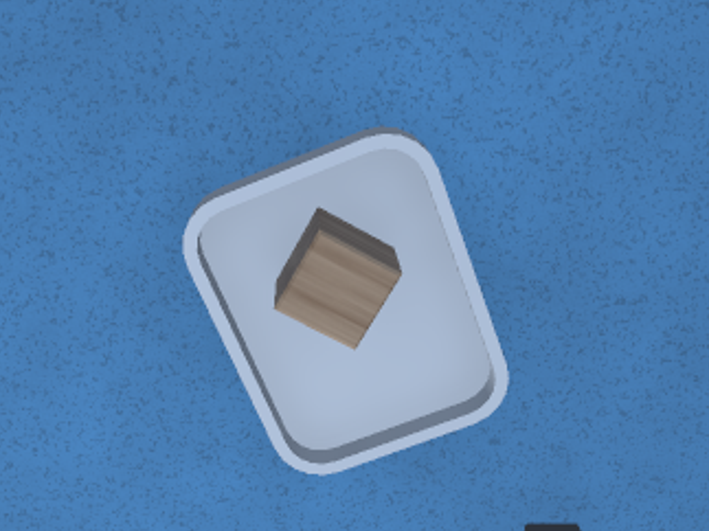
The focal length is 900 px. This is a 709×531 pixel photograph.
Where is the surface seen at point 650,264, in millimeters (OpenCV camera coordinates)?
(86, 0, 265)

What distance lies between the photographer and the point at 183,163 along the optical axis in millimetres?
248

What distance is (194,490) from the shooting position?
0.920 ft

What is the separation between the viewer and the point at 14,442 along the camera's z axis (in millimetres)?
272

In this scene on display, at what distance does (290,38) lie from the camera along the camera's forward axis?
24.0 cm

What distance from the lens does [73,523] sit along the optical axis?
0.282m

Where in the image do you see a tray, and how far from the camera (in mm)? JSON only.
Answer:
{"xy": [411, 343], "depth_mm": 265}

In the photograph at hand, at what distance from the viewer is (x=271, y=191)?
0.816ft

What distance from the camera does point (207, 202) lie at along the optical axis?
0.240m

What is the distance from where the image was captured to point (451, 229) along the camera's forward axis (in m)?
0.246

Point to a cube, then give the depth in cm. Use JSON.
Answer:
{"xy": [336, 279], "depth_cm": 23.2}
